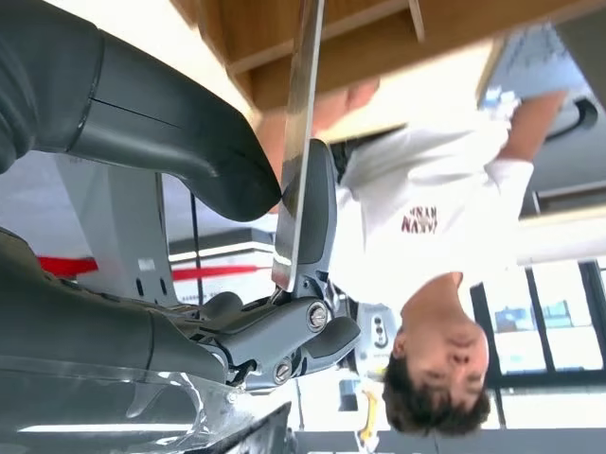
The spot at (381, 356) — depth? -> Its depth is about 74.1 inches.
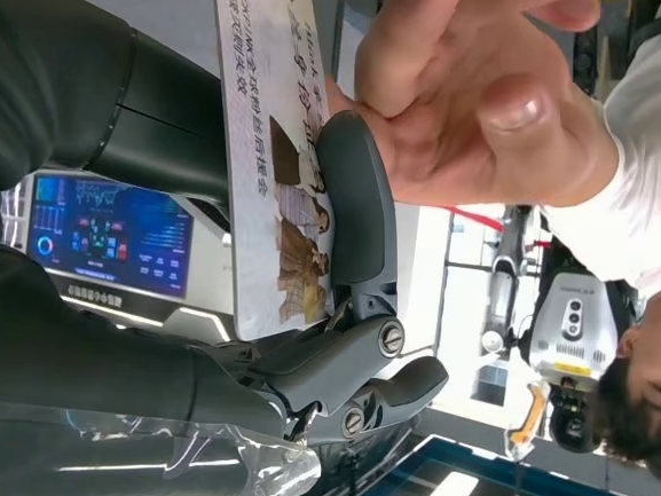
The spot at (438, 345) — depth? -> Its depth is about 201.7 inches.
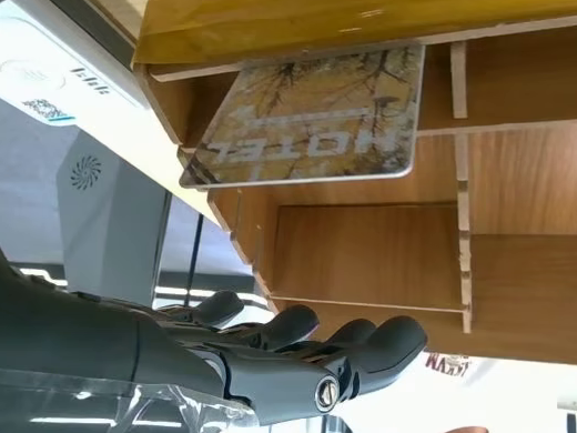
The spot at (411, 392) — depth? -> Its depth is about 35.2 inches.
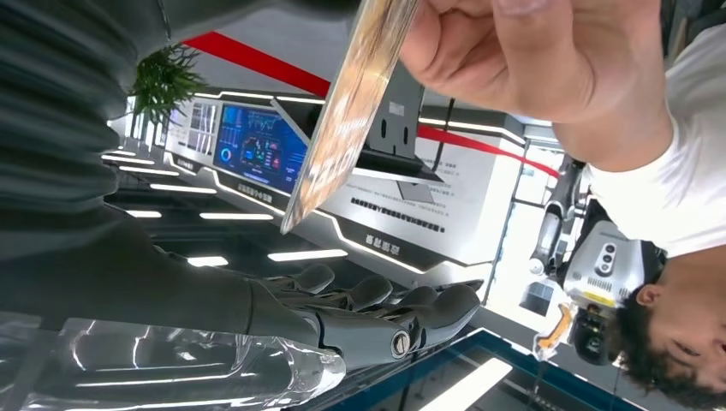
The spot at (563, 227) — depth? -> Its depth is about 69.2 inches.
